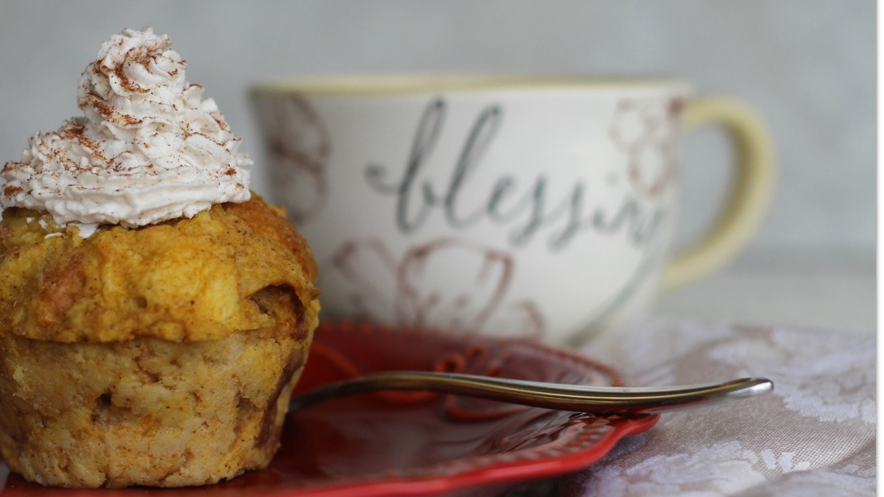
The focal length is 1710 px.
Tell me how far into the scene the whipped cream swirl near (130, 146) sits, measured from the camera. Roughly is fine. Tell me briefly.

Roughly 37 cm.

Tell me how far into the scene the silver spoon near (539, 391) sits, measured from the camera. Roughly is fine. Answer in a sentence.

The silver spoon near (539, 391) sits about 37 cm away.

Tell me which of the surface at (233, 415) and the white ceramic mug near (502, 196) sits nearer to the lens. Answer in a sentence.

The surface at (233, 415) is closer.

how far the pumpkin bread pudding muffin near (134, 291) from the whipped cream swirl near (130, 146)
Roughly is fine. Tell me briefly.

Best guess: 4 cm.

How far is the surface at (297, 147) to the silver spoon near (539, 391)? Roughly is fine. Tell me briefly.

Around 14 cm.

